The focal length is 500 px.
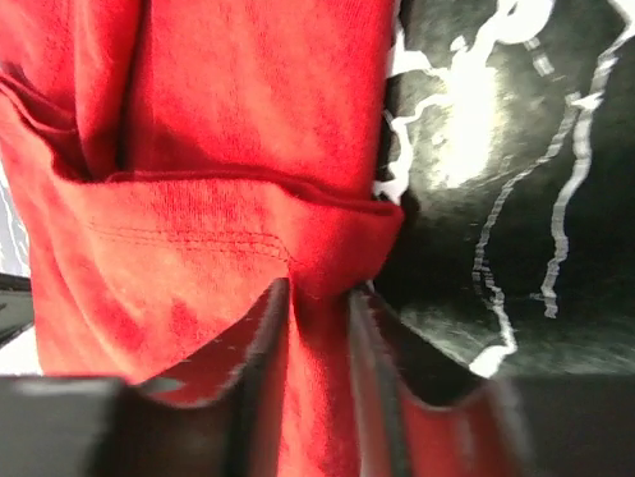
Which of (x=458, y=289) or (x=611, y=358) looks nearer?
(x=611, y=358)

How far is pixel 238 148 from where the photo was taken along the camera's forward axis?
0.489ft

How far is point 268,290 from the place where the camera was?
13.1cm

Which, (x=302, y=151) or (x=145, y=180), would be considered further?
(x=145, y=180)

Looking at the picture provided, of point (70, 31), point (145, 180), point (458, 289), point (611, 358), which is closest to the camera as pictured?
point (611, 358)

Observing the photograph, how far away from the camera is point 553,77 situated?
0.10 meters

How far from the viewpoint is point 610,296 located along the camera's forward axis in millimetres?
103

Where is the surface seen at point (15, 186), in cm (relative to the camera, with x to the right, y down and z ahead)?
(-16.2, -2.8, 26.8)

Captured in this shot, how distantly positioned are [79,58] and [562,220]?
15.4 cm

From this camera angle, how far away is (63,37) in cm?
18.7

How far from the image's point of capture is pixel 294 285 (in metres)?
0.14

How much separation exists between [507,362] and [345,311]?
0.146 ft

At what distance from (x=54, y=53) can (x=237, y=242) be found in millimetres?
116

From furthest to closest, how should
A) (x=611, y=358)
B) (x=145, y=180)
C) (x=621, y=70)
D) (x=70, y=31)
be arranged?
(x=70, y=31)
(x=145, y=180)
(x=611, y=358)
(x=621, y=70)

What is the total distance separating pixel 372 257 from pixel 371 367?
0.04 meters

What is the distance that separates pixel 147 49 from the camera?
15.7 centimetres

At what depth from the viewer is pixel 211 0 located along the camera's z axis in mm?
136

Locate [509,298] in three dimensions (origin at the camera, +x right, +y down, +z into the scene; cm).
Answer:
(4.6, 1.4, 12.0)

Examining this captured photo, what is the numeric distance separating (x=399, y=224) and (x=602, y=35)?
0.06 meters

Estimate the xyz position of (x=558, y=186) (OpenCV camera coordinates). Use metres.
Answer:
(0.050, -0.011, 0.102)

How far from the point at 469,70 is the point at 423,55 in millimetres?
12

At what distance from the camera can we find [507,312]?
0.398 ft

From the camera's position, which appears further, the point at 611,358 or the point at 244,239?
the point at 244,239
